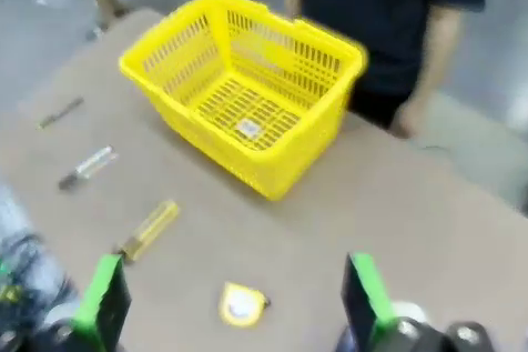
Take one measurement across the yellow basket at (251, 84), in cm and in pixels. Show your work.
Real span ≈ 37.3 cm
Edge pixels: (168, 17), (334, 137)
Span in pixels = √((334 - 168)² + (137 - 17)²) = 205 px
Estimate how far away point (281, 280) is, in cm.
59.6
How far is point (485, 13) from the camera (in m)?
2.20
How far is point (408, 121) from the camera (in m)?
0.92
